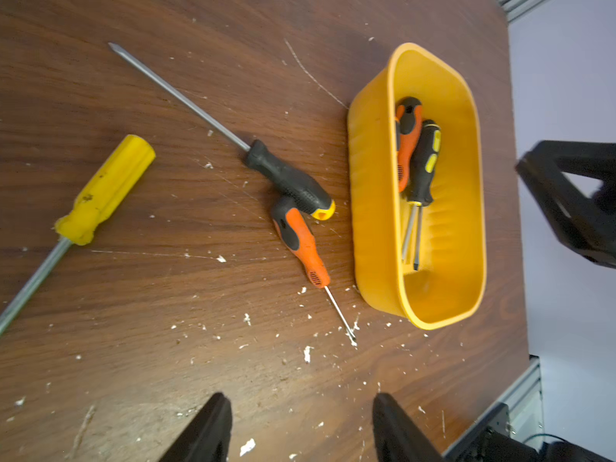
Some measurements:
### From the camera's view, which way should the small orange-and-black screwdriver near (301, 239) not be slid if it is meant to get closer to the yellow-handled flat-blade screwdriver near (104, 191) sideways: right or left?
right

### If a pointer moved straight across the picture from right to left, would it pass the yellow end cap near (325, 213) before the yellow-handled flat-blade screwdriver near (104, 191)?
yes

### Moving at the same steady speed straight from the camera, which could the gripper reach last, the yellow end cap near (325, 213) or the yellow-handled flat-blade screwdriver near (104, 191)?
the yellow end cap

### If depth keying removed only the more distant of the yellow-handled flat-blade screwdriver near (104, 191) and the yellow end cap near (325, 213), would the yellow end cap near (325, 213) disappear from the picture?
yes

